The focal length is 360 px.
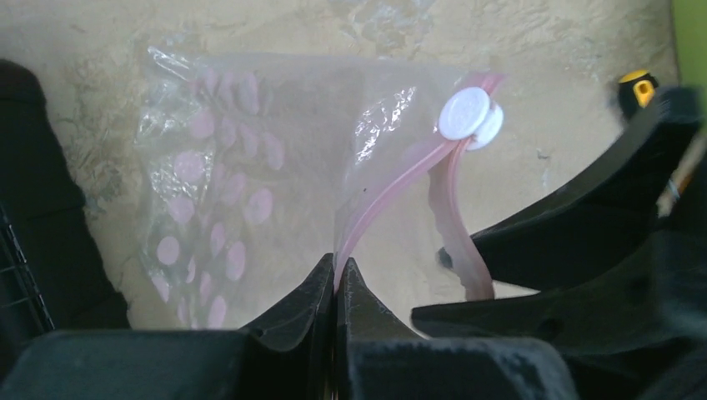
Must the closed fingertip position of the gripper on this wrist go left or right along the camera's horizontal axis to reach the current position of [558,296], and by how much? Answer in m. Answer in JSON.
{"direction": "right", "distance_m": 0.067}

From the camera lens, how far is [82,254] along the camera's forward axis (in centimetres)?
34.5

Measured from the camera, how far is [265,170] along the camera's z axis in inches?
14.04

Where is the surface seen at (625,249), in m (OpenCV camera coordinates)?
(0.100, 0.018, 0.133)

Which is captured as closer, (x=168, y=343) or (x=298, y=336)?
(x=168, y=343)

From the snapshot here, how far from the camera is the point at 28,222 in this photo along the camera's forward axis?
28.5 cm

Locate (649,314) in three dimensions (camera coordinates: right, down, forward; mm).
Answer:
(61, 24, 75)

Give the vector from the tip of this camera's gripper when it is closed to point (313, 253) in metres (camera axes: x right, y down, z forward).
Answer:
(-0.038, 0.028, 0.216)

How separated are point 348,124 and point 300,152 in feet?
0.177

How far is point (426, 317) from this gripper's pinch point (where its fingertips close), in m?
0.046

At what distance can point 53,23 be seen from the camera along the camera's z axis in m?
0.343

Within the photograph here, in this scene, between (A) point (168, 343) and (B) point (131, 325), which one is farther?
(B) point (131, 325)

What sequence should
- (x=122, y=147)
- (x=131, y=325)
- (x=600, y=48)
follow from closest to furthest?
(x=600, y=48) < (x=122, y=147) < (x=131, y=325)

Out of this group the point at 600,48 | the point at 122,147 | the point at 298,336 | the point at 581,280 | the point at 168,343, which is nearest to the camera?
the point at 168,343

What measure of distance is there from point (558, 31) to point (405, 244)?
0.248m

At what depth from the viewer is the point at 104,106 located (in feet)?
1.158

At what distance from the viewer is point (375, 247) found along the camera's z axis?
368mm

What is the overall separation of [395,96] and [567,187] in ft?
0.745

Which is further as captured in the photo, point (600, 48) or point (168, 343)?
point (600, 48)

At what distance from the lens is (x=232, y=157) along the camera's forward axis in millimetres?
357

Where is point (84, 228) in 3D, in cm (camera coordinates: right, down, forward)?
(-27.9, 2.8, 36.2)

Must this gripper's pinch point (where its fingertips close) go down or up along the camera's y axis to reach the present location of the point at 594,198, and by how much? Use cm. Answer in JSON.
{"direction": "up", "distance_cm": 2.5}

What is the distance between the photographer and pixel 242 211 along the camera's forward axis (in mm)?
363

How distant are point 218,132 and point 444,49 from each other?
233mm

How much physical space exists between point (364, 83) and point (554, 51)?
181 mm

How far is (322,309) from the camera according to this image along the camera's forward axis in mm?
89

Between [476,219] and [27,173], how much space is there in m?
0.407
